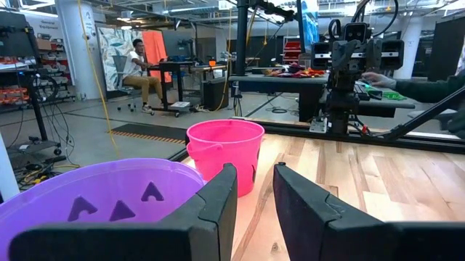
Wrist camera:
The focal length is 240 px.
How far left or right, up or down, and forward or back must the fingertips move to reach the purple bucket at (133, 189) in millimeters? 130 mm to the left, then 102 mm down, then 139 mm forward
